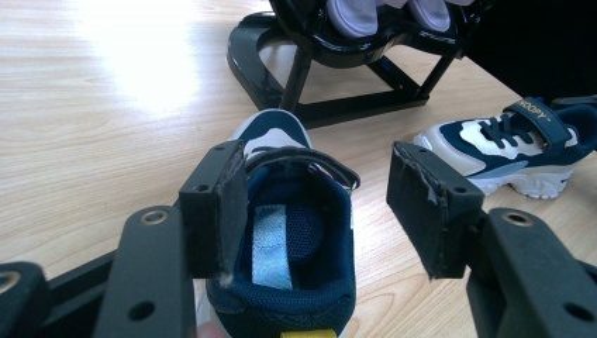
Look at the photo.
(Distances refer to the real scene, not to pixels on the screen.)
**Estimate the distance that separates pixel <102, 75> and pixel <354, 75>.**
About 12.5 in.

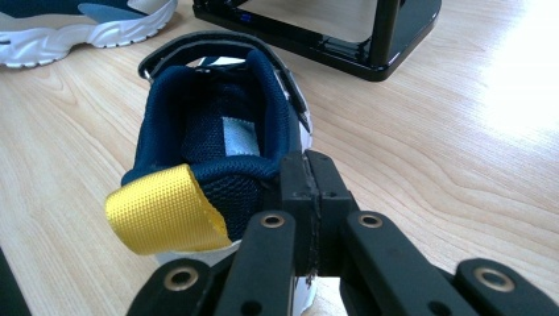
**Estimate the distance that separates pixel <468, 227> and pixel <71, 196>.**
About 10.7 in.

